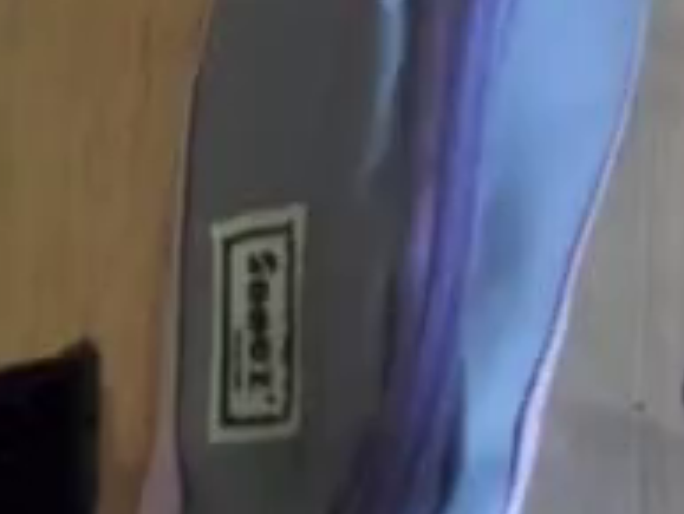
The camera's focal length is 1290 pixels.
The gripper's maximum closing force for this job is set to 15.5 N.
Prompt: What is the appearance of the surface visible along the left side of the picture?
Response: Brown and wood-like

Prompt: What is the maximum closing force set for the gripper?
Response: 15.5 N

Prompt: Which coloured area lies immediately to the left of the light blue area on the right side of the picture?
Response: A purple area lies immediately to the left of the light blue area.

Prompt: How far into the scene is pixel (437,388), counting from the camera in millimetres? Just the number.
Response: 195

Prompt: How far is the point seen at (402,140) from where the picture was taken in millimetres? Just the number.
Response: 196

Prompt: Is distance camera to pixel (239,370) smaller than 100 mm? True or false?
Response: False.

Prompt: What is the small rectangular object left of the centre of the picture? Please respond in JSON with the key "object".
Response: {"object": "label"}

